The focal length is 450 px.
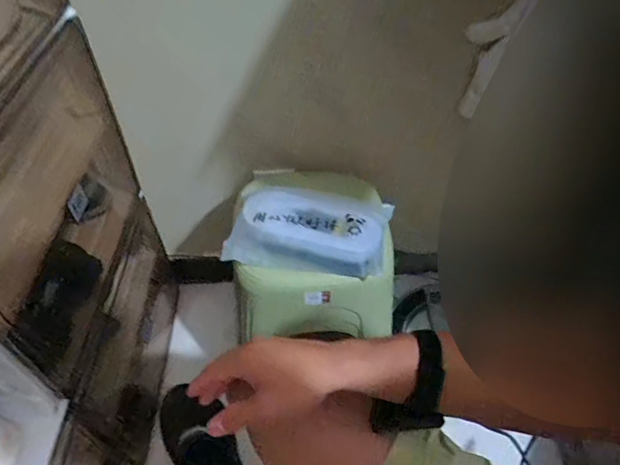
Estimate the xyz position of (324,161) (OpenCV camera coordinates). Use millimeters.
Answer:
(27, -132, 832)

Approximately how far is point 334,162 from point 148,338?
0.551 metres

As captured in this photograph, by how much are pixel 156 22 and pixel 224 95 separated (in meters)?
0.147

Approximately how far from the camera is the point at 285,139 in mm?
809

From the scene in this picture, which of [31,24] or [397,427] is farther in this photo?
[31,24]

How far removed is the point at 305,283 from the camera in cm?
68.9

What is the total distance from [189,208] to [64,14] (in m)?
0.469

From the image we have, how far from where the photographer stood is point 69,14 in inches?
24.63

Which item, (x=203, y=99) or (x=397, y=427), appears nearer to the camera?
(x=397, y=427)

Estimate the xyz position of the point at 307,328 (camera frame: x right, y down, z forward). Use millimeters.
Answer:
(-4, 163, 764)

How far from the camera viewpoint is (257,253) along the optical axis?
68.9 centimetres

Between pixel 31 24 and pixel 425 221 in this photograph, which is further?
pixel 425 221

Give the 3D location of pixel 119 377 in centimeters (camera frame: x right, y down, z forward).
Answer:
(-36.4, 27.6, 85.5)

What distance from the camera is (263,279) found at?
0.691 meters

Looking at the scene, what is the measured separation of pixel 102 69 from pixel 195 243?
0.430 metres

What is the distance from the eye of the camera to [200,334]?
1.087 meters

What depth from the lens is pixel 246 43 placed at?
636 mm

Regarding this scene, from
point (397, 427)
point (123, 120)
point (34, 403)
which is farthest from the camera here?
point (123, 120)

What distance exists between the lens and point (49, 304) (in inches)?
28.13

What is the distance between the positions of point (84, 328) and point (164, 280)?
0.293m

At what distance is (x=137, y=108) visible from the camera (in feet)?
2.789

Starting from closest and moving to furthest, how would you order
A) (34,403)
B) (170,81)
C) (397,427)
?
(397,427) < (34,403) < (170,81)

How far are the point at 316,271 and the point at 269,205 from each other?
137 mm
